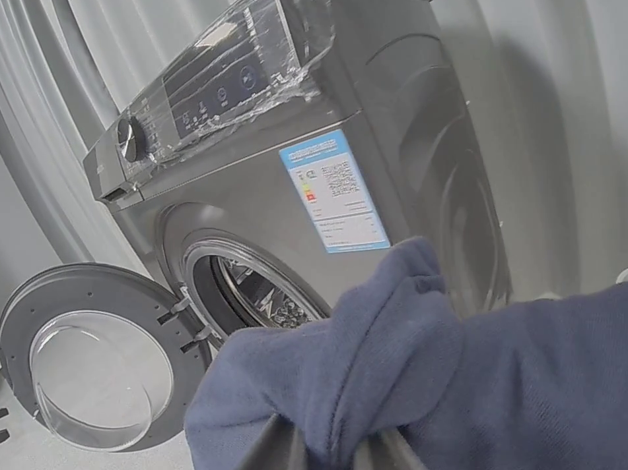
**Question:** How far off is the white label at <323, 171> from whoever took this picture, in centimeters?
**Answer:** About 28.5 cm.

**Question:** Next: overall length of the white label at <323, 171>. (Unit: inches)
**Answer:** About 4.3 in.

